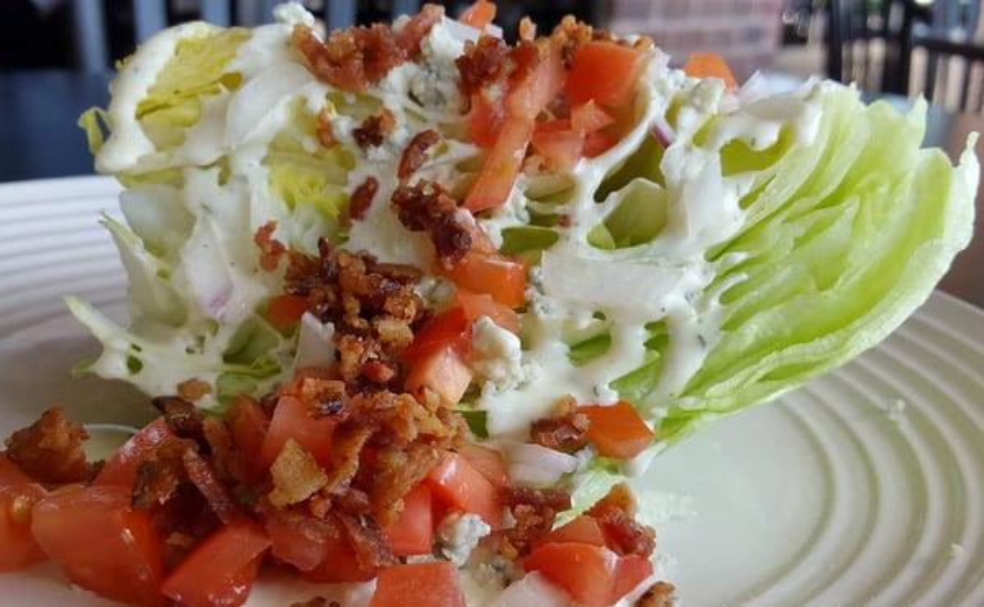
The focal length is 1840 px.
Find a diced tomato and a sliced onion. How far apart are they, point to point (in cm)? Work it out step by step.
Diced tomato: at (501, 166), depth ≈ 29.6 cm
Sliced onion: at (207, 271), depth ≈ 30.2 cm
Gap in the image plane ≈ 5.1 cm
Depth gap = 30.2 - 29.6 = 0.6 cm
Total distance = √(gap in the image plane² + depth gap²) = √(5.1² + 0.6²) = 5.1 cm
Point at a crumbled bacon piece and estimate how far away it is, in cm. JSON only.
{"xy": [437, 219], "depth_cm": 29.1}
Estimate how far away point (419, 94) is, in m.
0.304
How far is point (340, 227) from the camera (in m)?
0.304
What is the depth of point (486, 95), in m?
0.298
